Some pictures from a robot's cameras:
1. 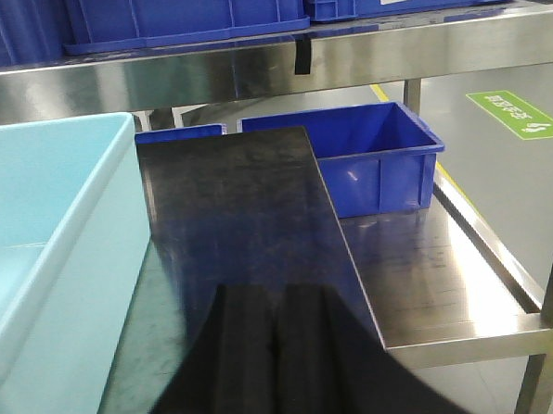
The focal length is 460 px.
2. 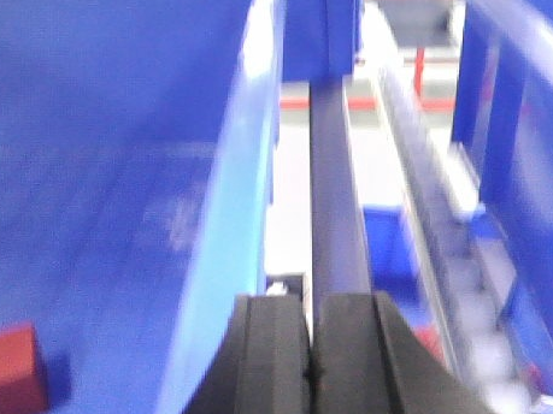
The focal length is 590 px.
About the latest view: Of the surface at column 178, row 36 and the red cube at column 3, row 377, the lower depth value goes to the red cube at column 3, row 377.
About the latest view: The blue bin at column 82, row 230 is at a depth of 462 millimeters.
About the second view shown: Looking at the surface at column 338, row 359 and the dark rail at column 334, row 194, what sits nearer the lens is the surface at column 338, row 359.
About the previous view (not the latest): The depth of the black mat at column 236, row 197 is 428 millimeters.
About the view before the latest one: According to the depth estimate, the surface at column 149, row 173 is 489 millimeters from the camera.
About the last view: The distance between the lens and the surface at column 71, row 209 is 485 millimeters.
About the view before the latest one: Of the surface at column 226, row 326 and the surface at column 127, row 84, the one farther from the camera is the surface at column 127, row 84.
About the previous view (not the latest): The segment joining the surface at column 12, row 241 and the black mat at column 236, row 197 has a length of 190 millimeters.
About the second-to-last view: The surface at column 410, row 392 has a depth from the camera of 72 millimeters.
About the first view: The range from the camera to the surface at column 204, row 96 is 520 millimeters.
